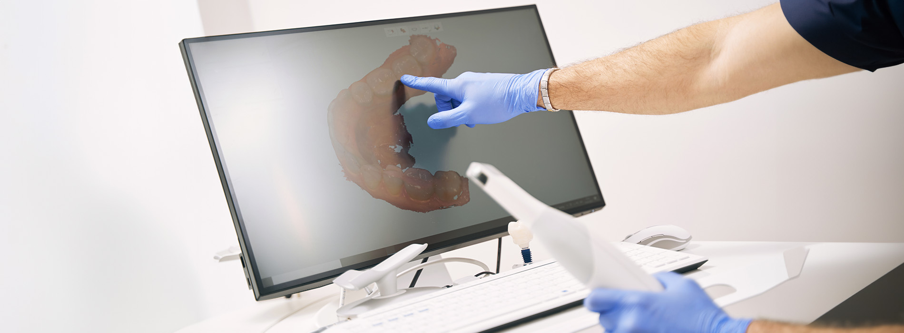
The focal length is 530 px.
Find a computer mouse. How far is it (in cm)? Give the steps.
Position in the image: (662, 237)
Edges: (624, 237), (690, 237)
Span in the image = 690 - 624 = 66 px
Actual span ~ 9.6 cm
Distance = focal length * actual span / span in the image = 530 * 9.6 / 66 = 77.1 cm
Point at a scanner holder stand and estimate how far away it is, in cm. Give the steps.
Position in the image: (382, 283)
Edges: (336, 310), (426, 248)
Span in the image = sqrt((426 - 336)**2 + (310 - 248)**2) = 109 px
Actual span ~ 14.2 cm
Distance = focal length * actual span / span in the image = 530 * 14.2 / 109 = 69.0 cm
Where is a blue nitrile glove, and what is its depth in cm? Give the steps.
Position in the image: (479, 97)
Edges: (405, 84), (537, 93)
Span in the image = sqrt((537 - 405)**2 + (93 - 84)**2) = 132 px
Actual span ~ 21.7 cm
Distance = focal length * actual span / span in the image = 530 * 21.7 / 132 = 87.1 cm
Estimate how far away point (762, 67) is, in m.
0.739
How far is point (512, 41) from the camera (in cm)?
94.7
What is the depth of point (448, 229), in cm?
81.6
